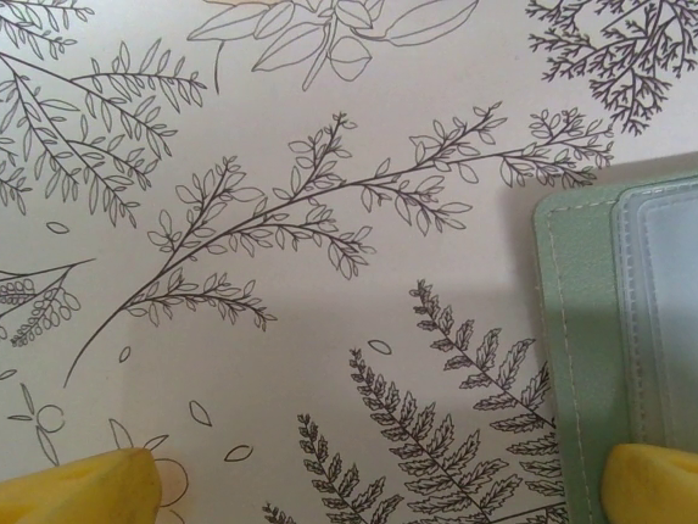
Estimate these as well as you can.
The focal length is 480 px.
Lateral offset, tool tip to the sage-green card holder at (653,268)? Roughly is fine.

0.05 metres to the right

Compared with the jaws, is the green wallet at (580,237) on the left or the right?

Right

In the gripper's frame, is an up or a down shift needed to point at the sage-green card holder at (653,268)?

Up

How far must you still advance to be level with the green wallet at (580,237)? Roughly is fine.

About 0.02 metres

